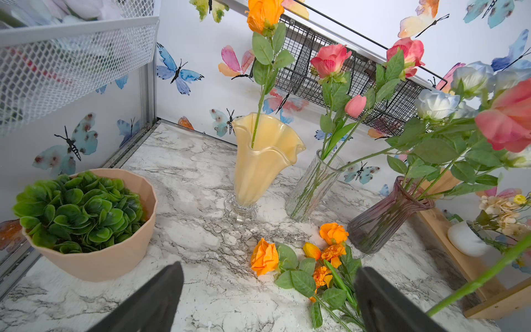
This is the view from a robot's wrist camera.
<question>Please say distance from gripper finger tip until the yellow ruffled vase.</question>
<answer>roughly 24.5 centimetres</answer>
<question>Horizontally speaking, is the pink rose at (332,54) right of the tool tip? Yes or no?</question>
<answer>yes</answer>
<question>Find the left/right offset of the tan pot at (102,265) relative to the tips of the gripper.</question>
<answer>Estimate: 22.1 centimetres to the left.</answer>
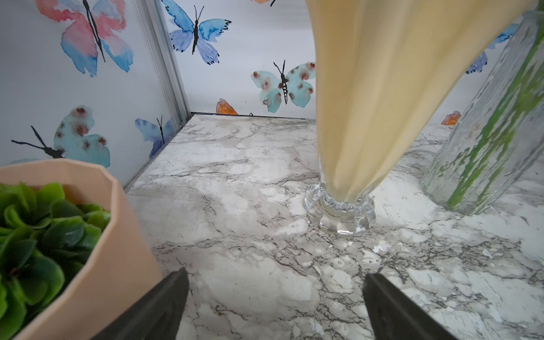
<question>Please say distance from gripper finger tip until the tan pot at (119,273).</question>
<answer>roughly 7.7 centimetres</answer>
